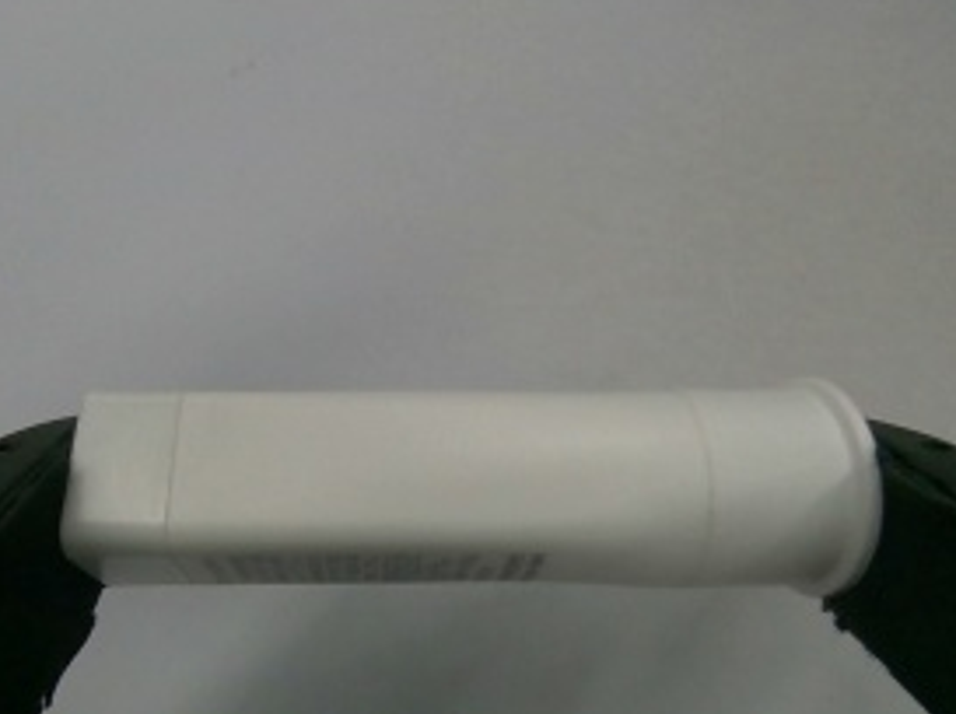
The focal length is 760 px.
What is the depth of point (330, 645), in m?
0.136
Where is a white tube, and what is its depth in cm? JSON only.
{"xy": [239, 488], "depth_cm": 7.8}
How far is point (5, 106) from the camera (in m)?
0.243
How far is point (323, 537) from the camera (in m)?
0.076
